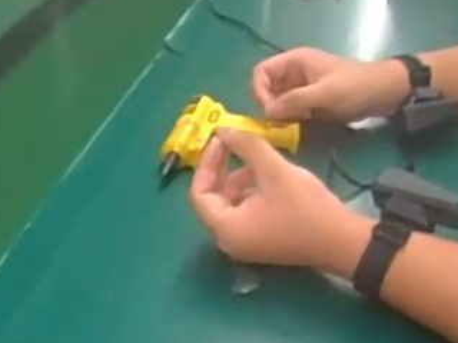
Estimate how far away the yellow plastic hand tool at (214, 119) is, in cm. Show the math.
Edges: (161, 148), (299, 124)
Real size across the view ~ 14.3 cm
Size in pixels = sqrt((299 - 161)**2 + (148 - 124)**2) = 140 px
Focal length ~ 820 px
Depth = focal length * real size / size in pixels = 820 * 14.3 / 140 = 83.8 cm
